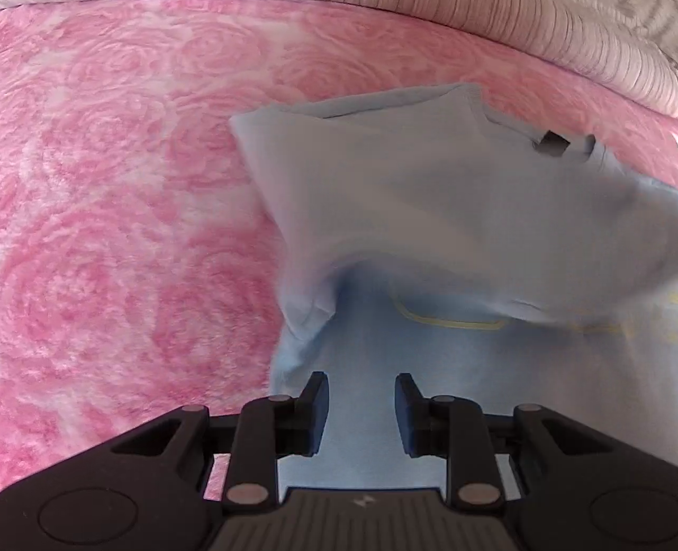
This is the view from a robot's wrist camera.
For this image, determine the depth of the point at (387, 174). Answer in a sentence. Answer: In camera coordinates, the point at (387, 174) has a depth of 25.3 centimetres.
Guess how far the pale blue sweatshirt at pixel (478, 223) is from the lens. Answer in a sentence. (Use null if it's out of view.) Answer: Seen from the camera, the pale blue sweatshirt at pixel (478, 223) lies at a depth of 25.6 centimetres.
need distance the point at (144, 106) to the point at (557, 214)
Answer in a sentence. Answer: The segment joining the point at (144, 106) and the point at (557, 214) has a length of 34.9 centimetres.
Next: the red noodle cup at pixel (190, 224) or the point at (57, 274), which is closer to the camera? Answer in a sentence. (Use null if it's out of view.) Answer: null
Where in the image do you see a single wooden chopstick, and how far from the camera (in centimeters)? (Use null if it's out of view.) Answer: null
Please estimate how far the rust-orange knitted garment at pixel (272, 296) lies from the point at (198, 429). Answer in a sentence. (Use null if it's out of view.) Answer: null
